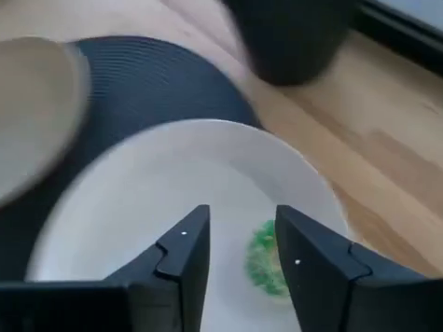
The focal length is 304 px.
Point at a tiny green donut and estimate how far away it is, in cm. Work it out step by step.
Pixel: (265, 257)
Edge pixels: (256, 231), (270, 296)
Span in the image = √((270 - 256)² + (296 - 231)²) = 66 px
True span ≈ 3.7 cm
Depth = focal length × true span / span in the image = 304 × 3.7 / 66 = 17.0 cm
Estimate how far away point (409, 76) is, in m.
0.242
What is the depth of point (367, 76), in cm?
24.9
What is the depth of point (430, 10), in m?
0.244
